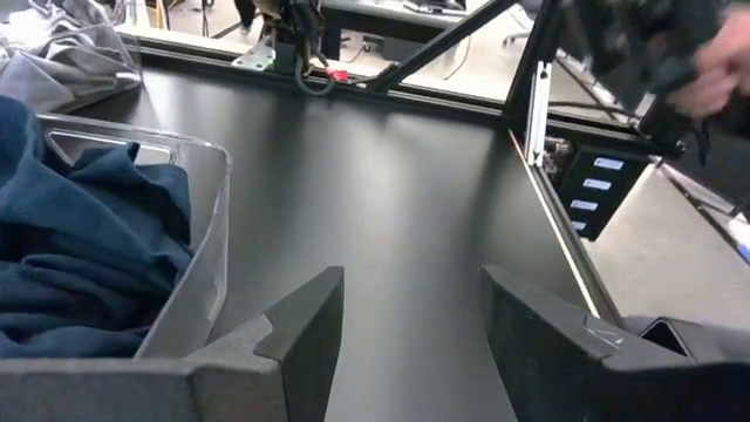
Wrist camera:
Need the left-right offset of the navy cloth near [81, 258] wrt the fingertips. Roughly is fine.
Left 15 centimeters.
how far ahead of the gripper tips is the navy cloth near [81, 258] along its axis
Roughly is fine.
About 6 centimeters.
